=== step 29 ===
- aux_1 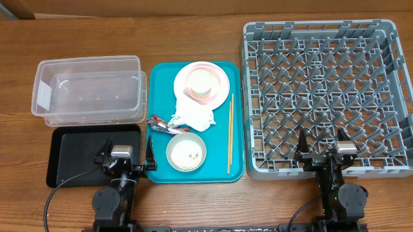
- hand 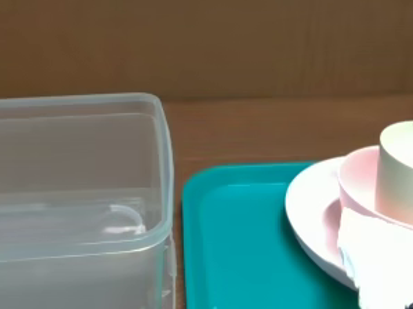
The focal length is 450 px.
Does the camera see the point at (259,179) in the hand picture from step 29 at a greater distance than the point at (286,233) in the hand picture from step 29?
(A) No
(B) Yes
(B)
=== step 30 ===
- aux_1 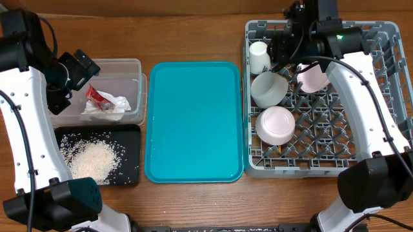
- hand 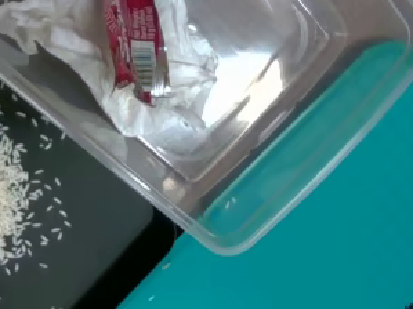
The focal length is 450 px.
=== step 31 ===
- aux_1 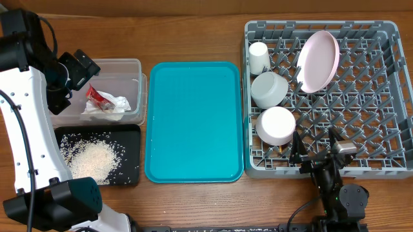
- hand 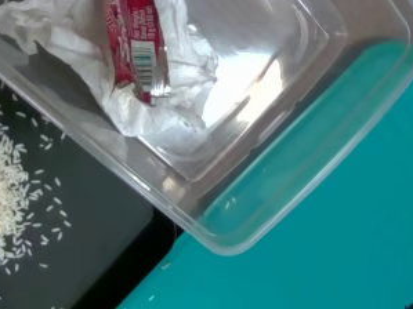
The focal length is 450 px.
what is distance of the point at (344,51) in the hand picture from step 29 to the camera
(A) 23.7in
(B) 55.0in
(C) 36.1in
(A)
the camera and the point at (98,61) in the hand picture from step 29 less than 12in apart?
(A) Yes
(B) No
(B)
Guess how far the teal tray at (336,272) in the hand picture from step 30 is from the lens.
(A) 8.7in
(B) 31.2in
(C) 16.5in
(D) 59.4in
(C)
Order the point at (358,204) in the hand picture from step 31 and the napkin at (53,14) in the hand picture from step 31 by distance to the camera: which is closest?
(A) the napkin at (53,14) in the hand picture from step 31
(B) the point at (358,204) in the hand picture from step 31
(A)
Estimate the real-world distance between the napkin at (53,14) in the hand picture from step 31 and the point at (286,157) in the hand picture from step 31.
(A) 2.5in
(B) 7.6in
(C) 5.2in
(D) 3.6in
(B)
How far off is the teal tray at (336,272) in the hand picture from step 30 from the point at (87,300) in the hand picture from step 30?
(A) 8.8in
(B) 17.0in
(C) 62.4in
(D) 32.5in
(A)
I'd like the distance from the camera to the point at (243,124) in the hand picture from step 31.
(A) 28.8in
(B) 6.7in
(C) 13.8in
(C)
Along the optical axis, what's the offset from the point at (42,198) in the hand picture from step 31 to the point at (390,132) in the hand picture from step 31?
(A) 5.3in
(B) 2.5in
(B)
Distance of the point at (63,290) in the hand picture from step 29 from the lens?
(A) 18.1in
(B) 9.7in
(B)
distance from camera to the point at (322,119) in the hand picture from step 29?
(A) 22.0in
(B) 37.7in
(A)
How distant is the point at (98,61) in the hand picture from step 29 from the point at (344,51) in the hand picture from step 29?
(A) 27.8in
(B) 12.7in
(B)
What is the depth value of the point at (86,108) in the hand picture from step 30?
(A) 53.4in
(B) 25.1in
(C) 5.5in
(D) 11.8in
(D)
